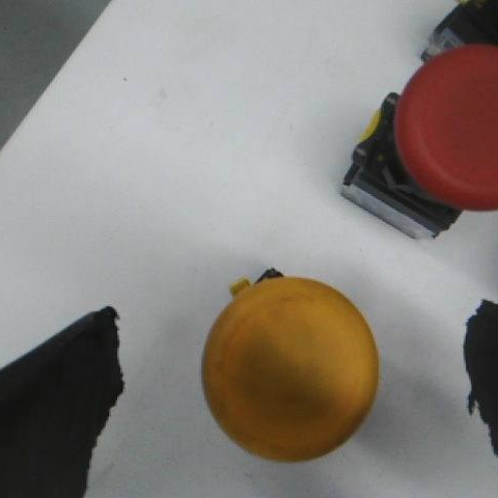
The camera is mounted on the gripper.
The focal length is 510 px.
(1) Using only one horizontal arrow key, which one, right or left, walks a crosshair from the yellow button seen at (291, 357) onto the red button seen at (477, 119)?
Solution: right
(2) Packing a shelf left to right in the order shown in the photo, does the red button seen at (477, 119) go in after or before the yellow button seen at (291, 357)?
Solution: after
